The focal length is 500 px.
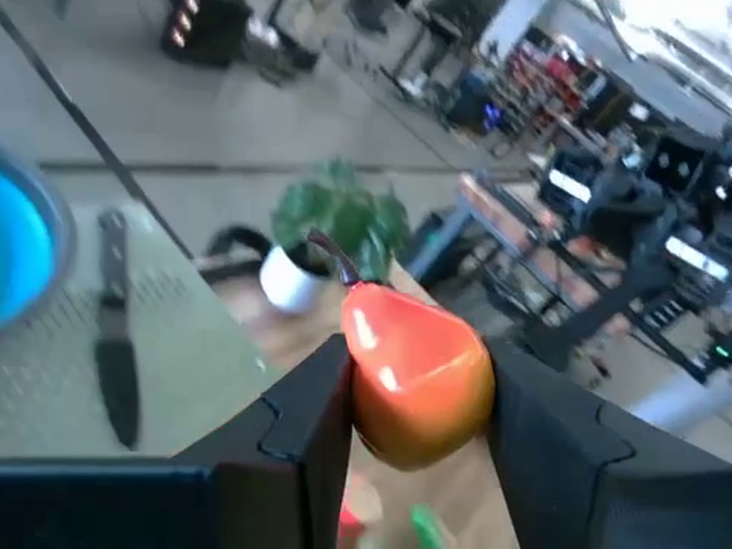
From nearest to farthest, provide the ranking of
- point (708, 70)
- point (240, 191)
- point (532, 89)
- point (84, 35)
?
point (240, 191), point (84, 35), point (708, 70), point (532, 89)

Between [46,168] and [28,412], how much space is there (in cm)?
226.0

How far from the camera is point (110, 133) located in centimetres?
256.0

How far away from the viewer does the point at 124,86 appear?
302.4cm

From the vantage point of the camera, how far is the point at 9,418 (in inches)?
10.50

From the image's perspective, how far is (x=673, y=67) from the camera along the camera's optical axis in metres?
5.212

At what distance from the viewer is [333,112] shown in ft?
15.893

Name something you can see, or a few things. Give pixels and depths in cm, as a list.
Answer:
- held pear [414,374]: 8.4 cm

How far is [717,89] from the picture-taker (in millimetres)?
5046

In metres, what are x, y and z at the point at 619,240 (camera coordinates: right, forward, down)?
(0.211, 0.408, -0.028)

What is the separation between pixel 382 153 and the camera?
4.645m

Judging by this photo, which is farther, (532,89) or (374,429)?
(532,89)

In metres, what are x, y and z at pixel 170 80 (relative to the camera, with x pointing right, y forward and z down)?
(-1.376, 3.457, -1.364)

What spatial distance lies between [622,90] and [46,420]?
6504 mm

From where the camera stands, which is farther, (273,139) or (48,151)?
(273,139)

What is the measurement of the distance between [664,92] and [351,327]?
648.1 centimetres

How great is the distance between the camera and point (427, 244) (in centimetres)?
229.2

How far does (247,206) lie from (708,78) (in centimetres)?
506.8
